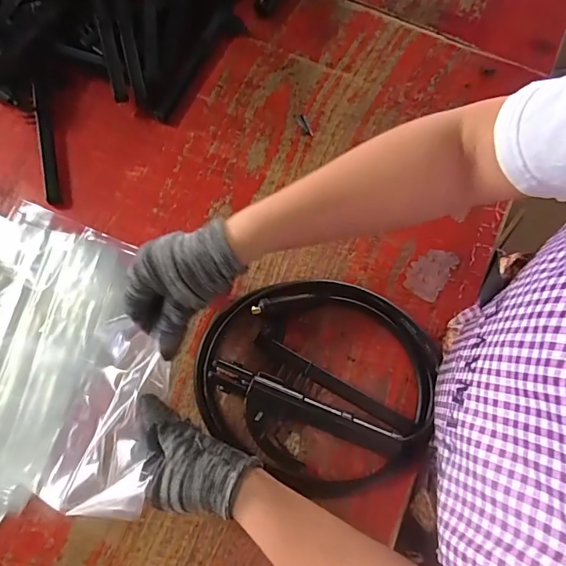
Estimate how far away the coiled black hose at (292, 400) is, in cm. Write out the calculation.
Endpoints: (194, 389), (434, 389)
Real size ≈ 24.5 cm
Size in pixels = 434 - 194 = 240 px
Focal length ≈ 450 px
Depth = focal length * real size / size in pixels = 450 * 24.5 / 240 = 45.9 cm
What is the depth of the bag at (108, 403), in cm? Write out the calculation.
Endpoints: (138, 327), (66, 515)
Real size ≈ 17.9 cm
Size in pixels = sqrt((138 - 66)^2 + (515 - 327)^2) = 201 px
Depth = focal length * real size / size in pixels = 450 * 17.9 / 201 = 40.1 cm
